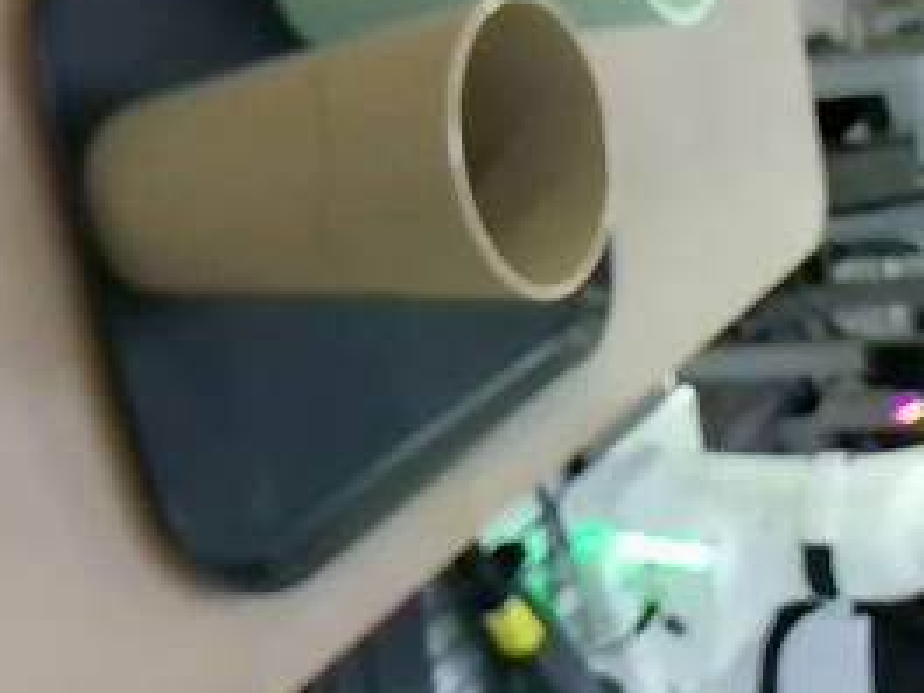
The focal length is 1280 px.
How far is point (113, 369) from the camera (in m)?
0.40
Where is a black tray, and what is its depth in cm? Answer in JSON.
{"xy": [288, 418], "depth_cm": 48.0}
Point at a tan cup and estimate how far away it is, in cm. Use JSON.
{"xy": [414, 162], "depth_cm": 31.6}
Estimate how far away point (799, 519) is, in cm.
93.4
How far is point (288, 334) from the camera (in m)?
0.48
